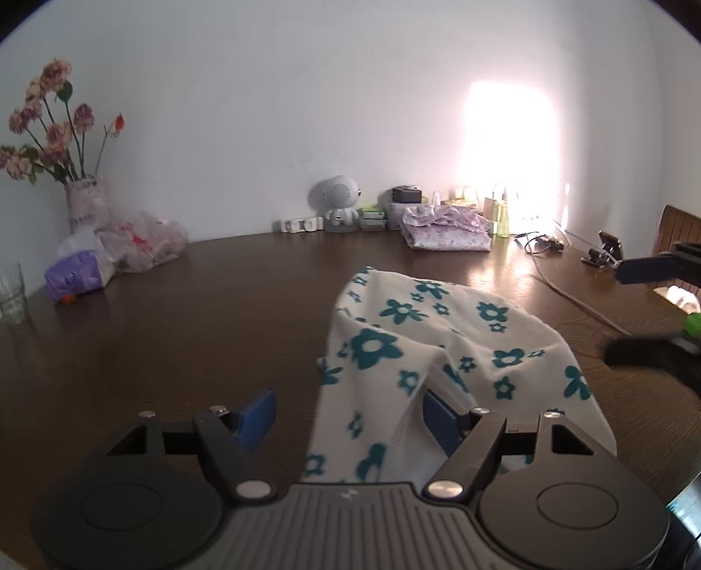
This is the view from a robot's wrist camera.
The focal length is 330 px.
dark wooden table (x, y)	<197, 316>
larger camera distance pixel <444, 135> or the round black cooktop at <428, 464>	Round black cooktop not found.
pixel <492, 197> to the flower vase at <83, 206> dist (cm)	105.5
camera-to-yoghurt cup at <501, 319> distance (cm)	Yoghurt cup not visible.
